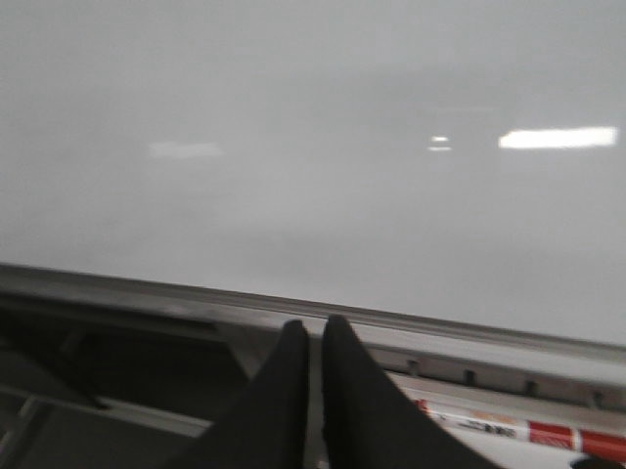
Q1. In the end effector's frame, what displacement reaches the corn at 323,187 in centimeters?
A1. I'd need a view that shows the corn, and this one doesn't.

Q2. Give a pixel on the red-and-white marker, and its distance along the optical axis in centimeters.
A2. 528,431, 35.0 cm

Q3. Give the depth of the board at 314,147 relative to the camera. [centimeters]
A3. 24.1 cm.

